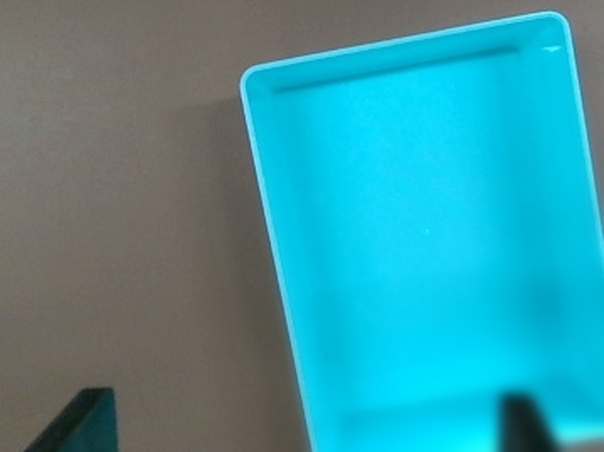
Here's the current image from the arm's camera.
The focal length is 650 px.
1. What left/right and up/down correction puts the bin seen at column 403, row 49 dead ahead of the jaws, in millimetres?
50 millimetres to the right and 112 millimetres up, roughly.
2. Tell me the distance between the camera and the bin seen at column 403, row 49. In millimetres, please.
491 millimetres.
